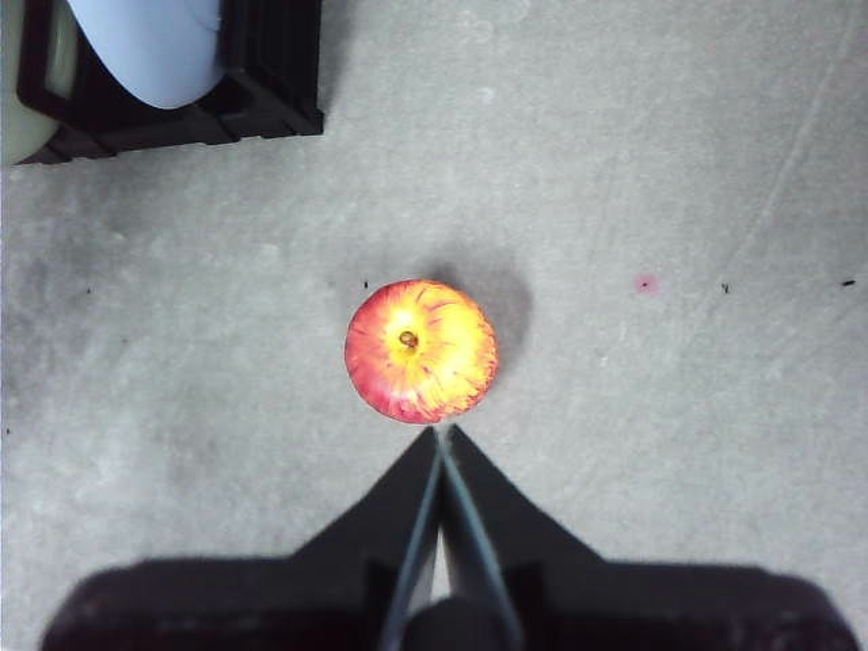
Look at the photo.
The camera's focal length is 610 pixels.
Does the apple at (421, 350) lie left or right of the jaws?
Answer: left
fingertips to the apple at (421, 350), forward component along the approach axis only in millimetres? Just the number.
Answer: 152
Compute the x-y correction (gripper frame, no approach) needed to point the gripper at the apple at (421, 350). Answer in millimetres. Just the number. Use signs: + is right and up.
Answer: (-11, -45)
